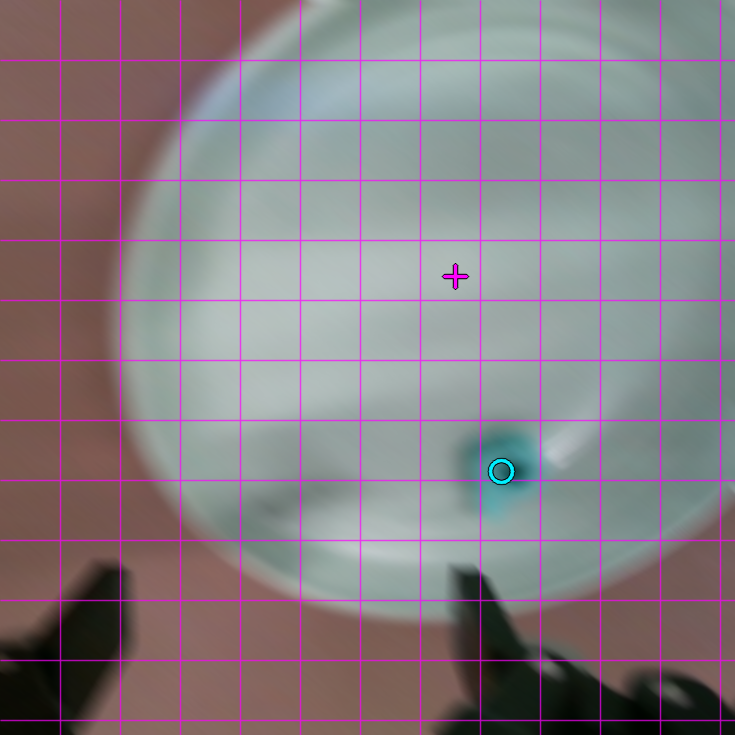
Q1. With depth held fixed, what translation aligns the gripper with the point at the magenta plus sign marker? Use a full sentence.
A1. The in-plane displacement between the gripper axis and the point at the magenta plus sign marker amounts to 4.7 centimeters to the right and 8.5 centimeters up.

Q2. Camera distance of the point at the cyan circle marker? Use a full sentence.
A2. In camera coordinates, the point at the cyan circle marker has a depth of 20.8 centimeters.

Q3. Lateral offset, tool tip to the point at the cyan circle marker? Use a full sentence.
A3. Measured left/right from the fingertips, the point at the cyan circle marker sits 7.0 centimeters to the right.

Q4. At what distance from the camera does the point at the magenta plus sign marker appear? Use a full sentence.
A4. The point at the magenta plus sign marker lies at roughly 17.4 centimeters from the camera.

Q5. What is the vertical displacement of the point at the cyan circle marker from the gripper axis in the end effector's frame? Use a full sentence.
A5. Measured in the wrist cam image, the point at the cyan circle marker's vertical distance from the end effector's aim line is 1.8 centimeters up.

